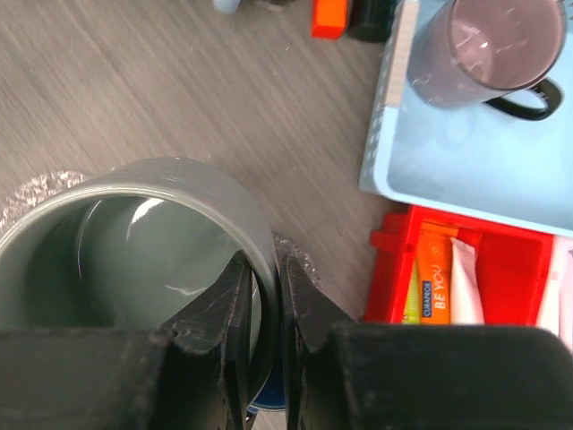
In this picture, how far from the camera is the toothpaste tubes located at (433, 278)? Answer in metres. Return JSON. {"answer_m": 0.345}
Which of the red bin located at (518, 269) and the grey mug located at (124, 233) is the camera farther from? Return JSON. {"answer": "red bin"}
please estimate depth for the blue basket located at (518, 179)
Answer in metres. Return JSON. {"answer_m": 0.381}
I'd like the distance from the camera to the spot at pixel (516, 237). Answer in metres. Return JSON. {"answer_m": 0.330}
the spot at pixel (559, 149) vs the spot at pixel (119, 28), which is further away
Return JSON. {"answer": "spot at pixel (559, 149)"}
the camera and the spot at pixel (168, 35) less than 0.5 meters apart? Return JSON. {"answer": true}
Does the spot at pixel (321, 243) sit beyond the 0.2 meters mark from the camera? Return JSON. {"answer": true}
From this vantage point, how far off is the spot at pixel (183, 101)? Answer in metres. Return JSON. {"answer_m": 0.342}
